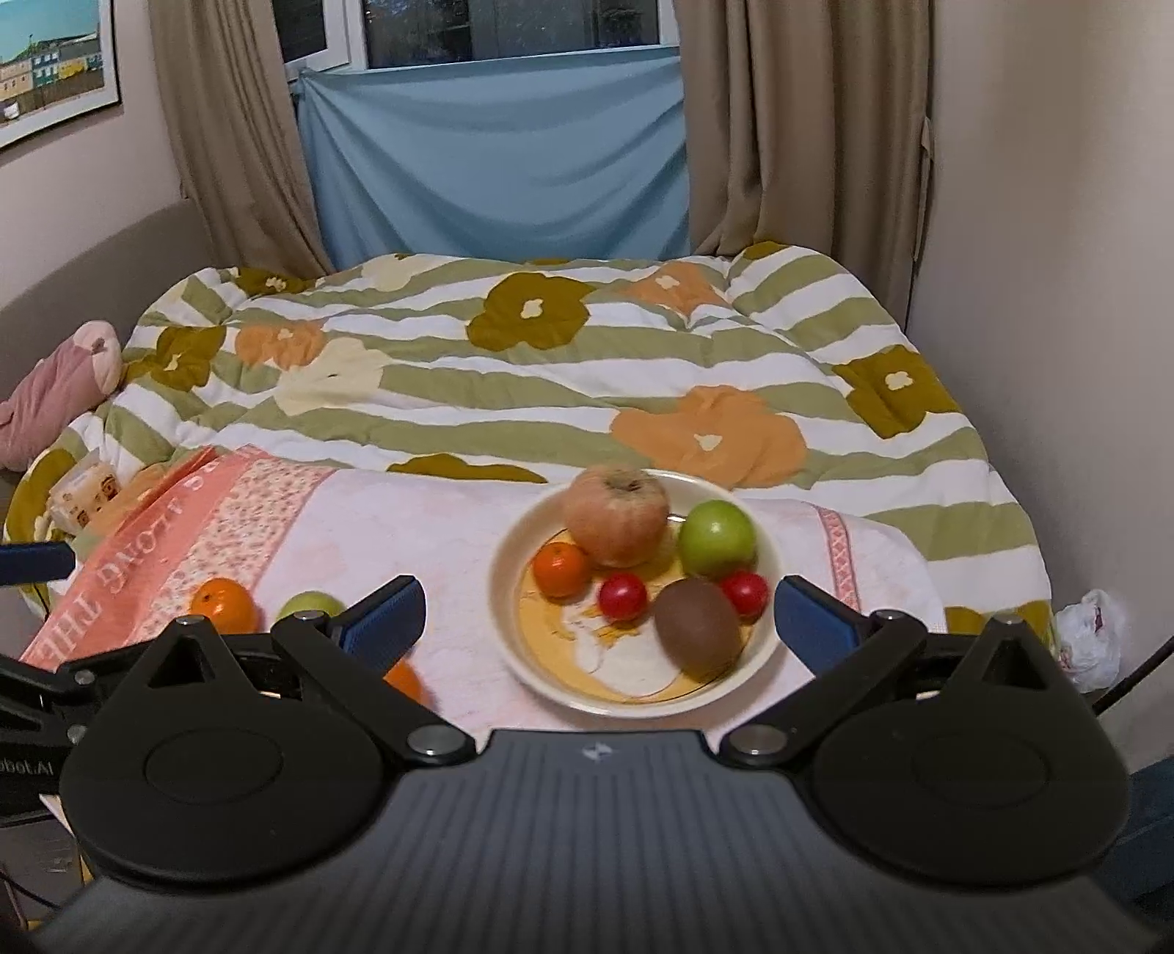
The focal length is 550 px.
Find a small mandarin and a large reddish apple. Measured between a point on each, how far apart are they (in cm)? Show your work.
Small mandarin: pixel (562, 569), depth: about 35.1 cm
Large reddish apple: pixel (617, 518), depth: about 34.0 cm
Difference in the image plane: about 5.0 cm
Depth difference = 35.1 - 34.0 = 1.1 cm
Straight-line distance = sqrt(difference in the image plane^2 + depth difference^2) = sqrt(5.0^2 + 1.1^2) = 5.1 cm
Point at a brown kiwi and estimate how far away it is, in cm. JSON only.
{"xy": [695, 628], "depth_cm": 30.2}
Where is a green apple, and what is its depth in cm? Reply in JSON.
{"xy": [716, 540], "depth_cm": 34.2}
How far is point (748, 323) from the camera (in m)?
0.961
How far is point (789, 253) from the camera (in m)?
1.080
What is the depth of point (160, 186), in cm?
113.6
